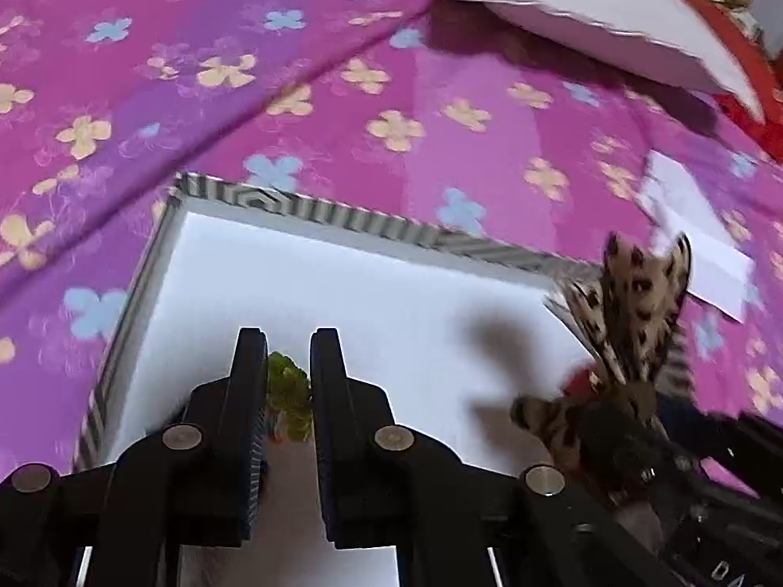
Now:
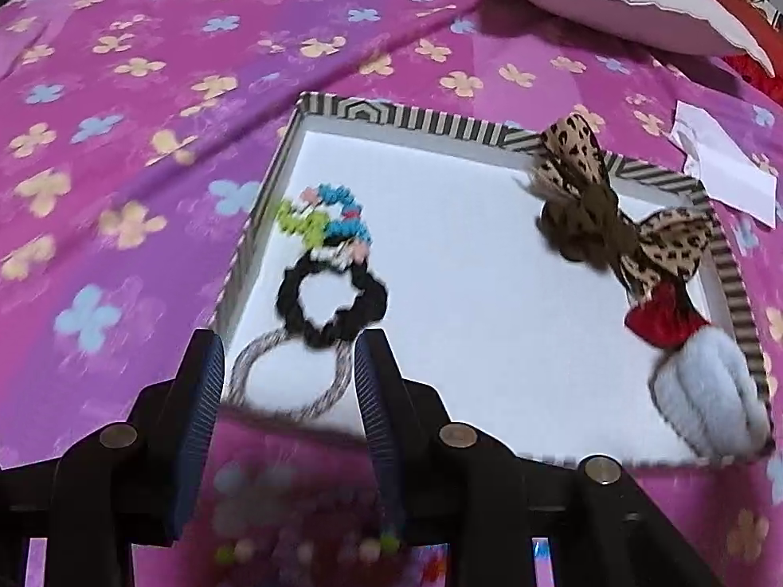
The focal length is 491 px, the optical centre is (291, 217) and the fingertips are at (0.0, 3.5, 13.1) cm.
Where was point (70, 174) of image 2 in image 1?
out of view
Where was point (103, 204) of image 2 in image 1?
out of view
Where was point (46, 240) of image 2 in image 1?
out of view
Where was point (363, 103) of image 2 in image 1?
[258, 190]
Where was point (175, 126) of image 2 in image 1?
[27, 208]
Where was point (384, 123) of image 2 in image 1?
[285, 214]
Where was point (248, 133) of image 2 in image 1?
[115, 214]
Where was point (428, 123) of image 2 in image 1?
[342, 219]
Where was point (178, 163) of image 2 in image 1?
[26, 268]
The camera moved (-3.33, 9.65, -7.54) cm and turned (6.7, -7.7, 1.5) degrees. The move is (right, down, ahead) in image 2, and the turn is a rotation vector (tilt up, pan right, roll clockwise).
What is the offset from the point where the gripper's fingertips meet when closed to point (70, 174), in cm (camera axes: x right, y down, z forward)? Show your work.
Match in image 1: out of view, so can't triangulate
Depth by eye ≈ 32.2 cm
Right of the camera ≈ -15.7 cm
Down from the camera ≈ -3.1 cm
From the fingertips = (right, down, depth) - fingertips = (-15.7, -3.1, 32.2) - (0.0, 3.5, 13.1) = (-15.7, -6.6, 19.1) cm
Would closing now pinch that exact spot? no
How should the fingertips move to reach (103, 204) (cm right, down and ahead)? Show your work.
Match in image 1: out of view, so can't triangulate
Depth by eye ≈ 30.4 cm
Right of the camera ≈ -12.3 cm
Down from the camera ≈ -0.8 cm
From the fingertips = (right, down, depth) - fingertips = (-12.3, -0.8, 30.4) - (0.0, 3.5, 13.1) = (-12.3, -4.3, 17.3) cm
Would closing now pinch that exact spot? no
